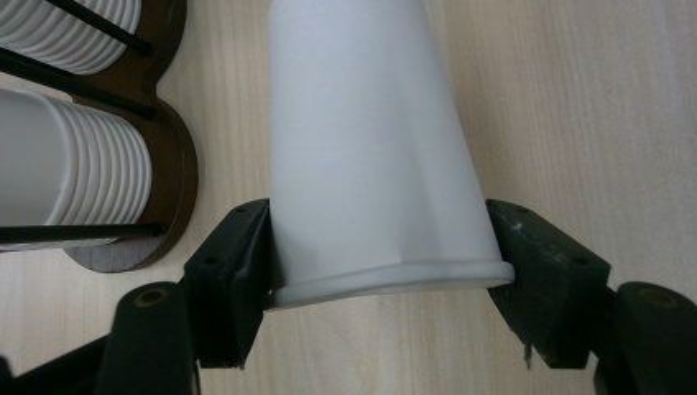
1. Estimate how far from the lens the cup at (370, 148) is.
6.8 cm
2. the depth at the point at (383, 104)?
7.2 cm
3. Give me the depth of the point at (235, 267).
6.5 cm
